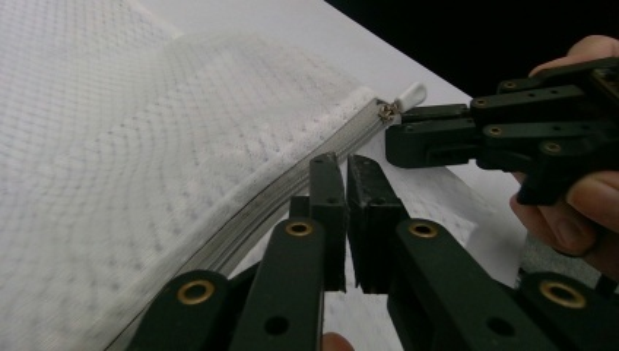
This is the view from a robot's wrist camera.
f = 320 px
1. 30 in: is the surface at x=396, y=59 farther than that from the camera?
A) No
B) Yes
A) No
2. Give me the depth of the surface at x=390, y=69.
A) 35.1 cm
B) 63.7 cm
A) 35.1 cm
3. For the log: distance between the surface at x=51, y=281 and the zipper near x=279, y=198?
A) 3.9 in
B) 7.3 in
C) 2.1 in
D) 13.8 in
A) 3.9 in
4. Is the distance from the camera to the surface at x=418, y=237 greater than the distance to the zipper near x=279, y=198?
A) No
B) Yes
A) No
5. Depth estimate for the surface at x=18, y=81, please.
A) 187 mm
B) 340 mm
A) 187 mm
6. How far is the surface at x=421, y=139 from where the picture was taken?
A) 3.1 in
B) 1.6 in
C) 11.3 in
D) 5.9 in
D) 5.9 in
